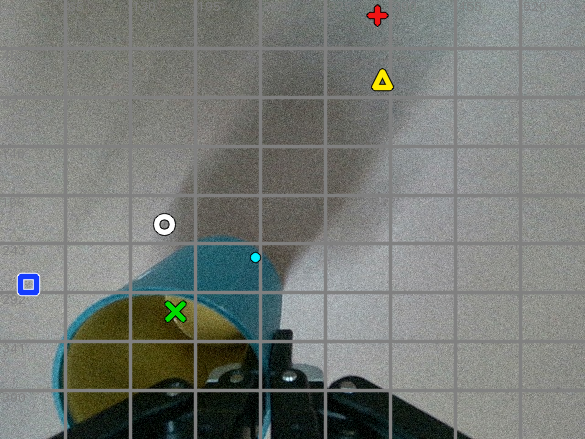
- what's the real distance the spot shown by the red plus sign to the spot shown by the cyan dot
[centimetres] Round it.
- Approximately 16 cm
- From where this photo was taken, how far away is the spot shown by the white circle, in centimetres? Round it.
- Approximately 23 cm
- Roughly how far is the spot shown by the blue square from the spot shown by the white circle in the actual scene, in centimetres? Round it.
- Approximately 11 cm
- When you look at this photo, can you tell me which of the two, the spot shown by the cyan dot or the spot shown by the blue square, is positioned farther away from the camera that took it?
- The spot shown by the blue square
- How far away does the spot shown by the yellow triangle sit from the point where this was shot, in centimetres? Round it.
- Approximately 22 cm
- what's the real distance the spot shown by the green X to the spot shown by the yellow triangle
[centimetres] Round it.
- Approximately 19 cm
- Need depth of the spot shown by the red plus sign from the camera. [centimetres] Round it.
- Approximately 21 cm
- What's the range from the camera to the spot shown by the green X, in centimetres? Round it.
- Approximately 21 cm
